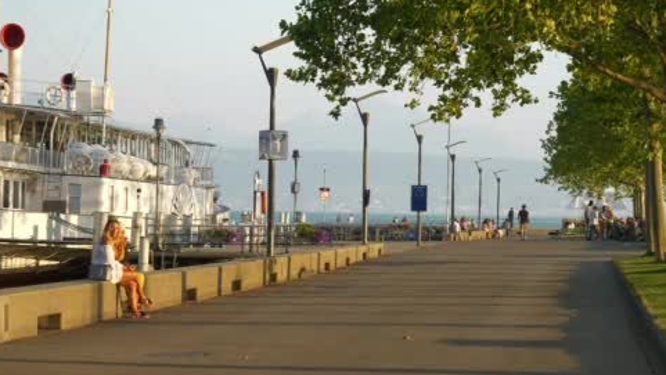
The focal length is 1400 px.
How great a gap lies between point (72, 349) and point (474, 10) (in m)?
9.08

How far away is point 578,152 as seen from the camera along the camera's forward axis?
62.5m

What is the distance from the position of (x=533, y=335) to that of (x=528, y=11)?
535cm

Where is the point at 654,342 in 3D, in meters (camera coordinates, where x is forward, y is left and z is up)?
(18.10, -4.18, -2.02)

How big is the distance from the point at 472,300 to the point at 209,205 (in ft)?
123

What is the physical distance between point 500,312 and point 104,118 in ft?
104

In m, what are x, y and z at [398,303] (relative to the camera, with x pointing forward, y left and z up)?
(25.92, -1.21, -2.16)

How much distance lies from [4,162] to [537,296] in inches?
884

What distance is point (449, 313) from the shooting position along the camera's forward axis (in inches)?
916

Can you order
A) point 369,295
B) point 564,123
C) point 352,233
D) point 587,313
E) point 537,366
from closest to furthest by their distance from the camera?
point 537,366 → point 587,313 → point 369,295 → point 564,123 → point 352,233

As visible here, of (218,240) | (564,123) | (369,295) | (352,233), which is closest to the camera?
(369,295)

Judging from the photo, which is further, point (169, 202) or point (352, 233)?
point (352, 233)

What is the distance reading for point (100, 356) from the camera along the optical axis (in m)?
15.9

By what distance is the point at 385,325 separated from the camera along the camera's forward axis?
2077 cm

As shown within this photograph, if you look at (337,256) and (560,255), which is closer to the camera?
(337,256)

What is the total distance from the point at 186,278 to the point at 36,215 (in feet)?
68.2

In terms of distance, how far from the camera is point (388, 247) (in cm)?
6556

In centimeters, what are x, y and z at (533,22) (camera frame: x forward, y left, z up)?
(2484, -357, 293)

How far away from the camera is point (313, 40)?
111 ft

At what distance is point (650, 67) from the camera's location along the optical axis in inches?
1471

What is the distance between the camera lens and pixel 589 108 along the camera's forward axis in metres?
47.8

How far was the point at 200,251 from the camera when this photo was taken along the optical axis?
2000 inches

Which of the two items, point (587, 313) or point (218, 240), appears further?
point (218, 240)
